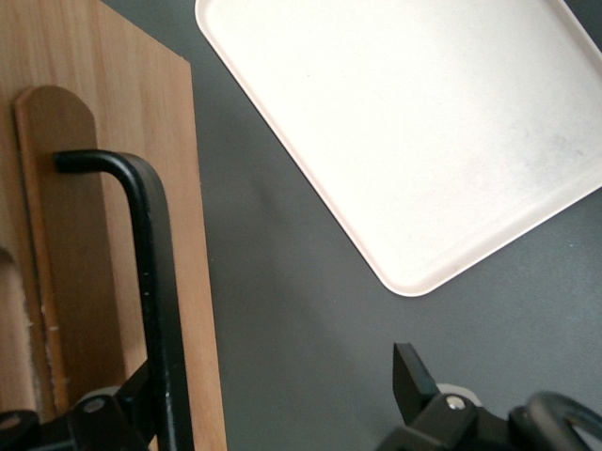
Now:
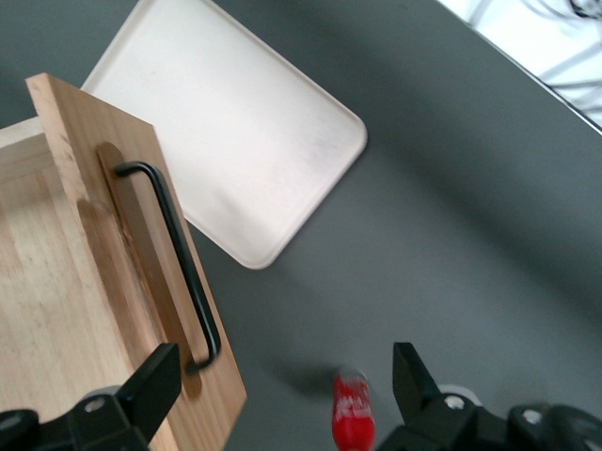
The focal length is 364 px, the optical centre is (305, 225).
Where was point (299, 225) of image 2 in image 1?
[483, 253]
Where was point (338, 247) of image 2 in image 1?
[530, 299]
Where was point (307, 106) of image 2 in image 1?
[558, 79]
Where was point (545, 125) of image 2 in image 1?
out of view
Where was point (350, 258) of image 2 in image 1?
[543, 320]
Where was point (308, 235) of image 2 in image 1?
[492, 270]
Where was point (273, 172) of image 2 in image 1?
[470, 166]
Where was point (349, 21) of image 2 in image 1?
out of view
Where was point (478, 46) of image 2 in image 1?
out of view
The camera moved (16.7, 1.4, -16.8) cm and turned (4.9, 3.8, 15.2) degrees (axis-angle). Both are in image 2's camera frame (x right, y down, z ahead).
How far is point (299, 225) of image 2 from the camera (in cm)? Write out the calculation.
Match in image 1: (483, 253)
Lens distortion: small
Without the rotation = (483, 253) rotated by (-4.9, -3.8, -15.2) degrees = (460, 239)
Shift in x = 460 - 299 = 161 px
Pixels from centre = 460 - 305 = 155 px
Depth = (focal length * move right - pixels from centre * move ahead) / shift = (364 * 16.7 - 155 * (-16.8)) / 161 = (6078.8 - (-2604)) / 161 = 8682.8 / 161 = 53.9 cm
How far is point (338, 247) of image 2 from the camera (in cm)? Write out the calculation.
Match in image 1: (530, 299)
Lens distortion: small
Without the rotation = (530, 299) rotated by (-4.9, -3.8, -15.2) degrees = (516, 271)
Shift in x = 516 - 338 = 178 px
Pixels from centre = 516 - 305 = 211 px
Depth = (focal length * move right - pixels from centre * move ahead) / shift = (364 * 16.7 - 211 * (-16.8)) / 178 = (6078.8 - (-3544.8)) / 178 = 9623.6 / 178 = 54.1 cm
